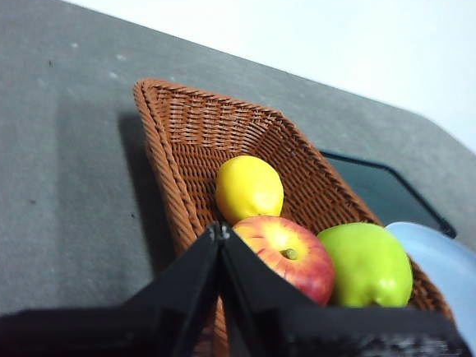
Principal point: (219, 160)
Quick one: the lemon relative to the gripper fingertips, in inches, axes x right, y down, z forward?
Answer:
(1.0, -0.1, 6.2)
